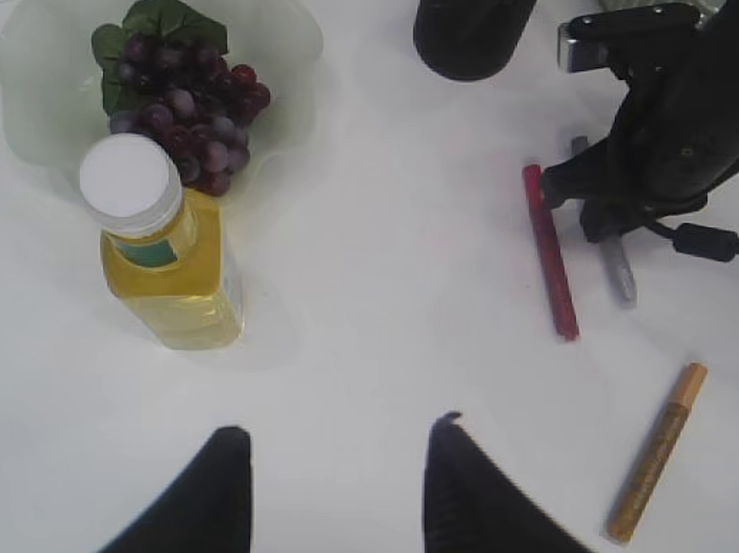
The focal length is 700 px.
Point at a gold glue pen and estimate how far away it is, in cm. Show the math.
Location: (656, 450)
Opposite edges: (613, 540), (698, 362)
Apparent size = sqrt((698 - 613)**2 + (540 - 362)**2) = 197 px
True size ~ 12.9 cm
Depth = focal length * true size / apparent size = 700 * 12.9 / 197 = 45.8 cm
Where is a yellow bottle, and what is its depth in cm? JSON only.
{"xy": [160, 250], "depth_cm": 32.1}
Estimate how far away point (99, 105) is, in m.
0.516
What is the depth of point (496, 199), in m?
0.507
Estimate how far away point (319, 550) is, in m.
0.436
